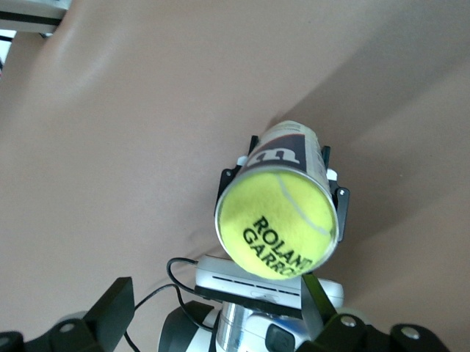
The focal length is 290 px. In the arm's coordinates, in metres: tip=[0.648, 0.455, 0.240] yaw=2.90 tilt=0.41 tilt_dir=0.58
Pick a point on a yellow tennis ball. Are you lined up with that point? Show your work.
Yellow tennis ball: at (279, 221)
Where the gripper would land: (278, 151)
Error right in the image ≈ 0.032 m
Error up in the image ≈ 0.043 m, ignoring height (the point only appears below the landing spot because of the viewpoint)
Image right, in the arm's axes = (cos(yaw), sin(yaw)) = (cos(2.90), sin(2.90)) = (-0.971, 0.239)
Image up, in the arm's axes = (-sin(yaw), cos(yaw)) = (-0.239, -0.971)
Move = error right * image right + error up * image up = 0.032 * (-0.971, 0.239) + 0.043 * (-0.239, -0.971) = (-0.041, -0.034) m
Goal = tip + move = (0.648, 0.455) + (-0.041, -0.034) = (0.607, 0.421) m
Length of the move = sqrt((-0.041)^2 + (-0.034)^2) = 0.053 m
Lined up (within 0.02 m)? 0.053 >= 0.02, so no
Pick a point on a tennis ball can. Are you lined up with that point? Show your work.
Tennis ball can: at (286, 150)
Where the gripper would land: (278, 151)
Error right in the image ≈ 0.030 m
Error up in the image ≈ 0.067 m
Image right, in the arm's axes = (cos(yaw), sin(yaw)) = (cos(2.90), sin(2.90)) = (-0.971, 0.239)
Image up, in the arm's axes = (-sin(yaw), cos(yaw)) = (-0.239, -0.971)
Move = error right * image right + error up * image up = 0.030 * (-0.971, 0.239) + 0.067 * (-0.239, -0.971) = (-0.045, -0.058) m
Goal = tip + move = (0.648, 0.455) + (-0.045, -0.058) = (0.603, 0.397) m
Length of the move = sqrt((-0.045)^2 + (-0.058)^2) = 0.073 m
Lined up (within 0.02 m)? 0.073 >= 0.02, so no
